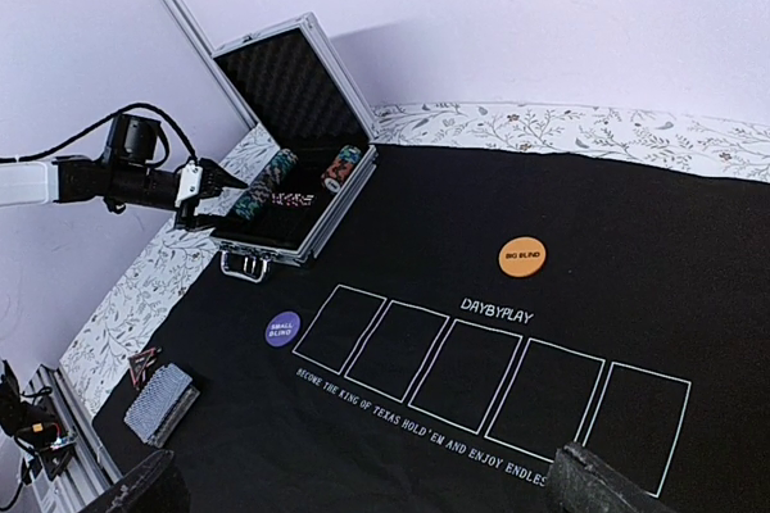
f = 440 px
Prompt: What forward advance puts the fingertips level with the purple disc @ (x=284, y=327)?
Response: 35.0 centimetres.

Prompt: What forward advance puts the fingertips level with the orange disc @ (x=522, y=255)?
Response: 31.3 centimetres.

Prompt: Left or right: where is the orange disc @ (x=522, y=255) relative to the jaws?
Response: Right.

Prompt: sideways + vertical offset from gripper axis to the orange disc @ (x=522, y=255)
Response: 16.1 centimetres to the right and 9.1 centimetres down.

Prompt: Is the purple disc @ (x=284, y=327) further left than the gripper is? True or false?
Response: True.

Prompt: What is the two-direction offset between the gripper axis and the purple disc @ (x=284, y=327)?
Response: 8.8 centimetres to the left and 20.0 centimetres down.

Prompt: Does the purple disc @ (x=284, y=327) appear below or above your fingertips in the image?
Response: Above.

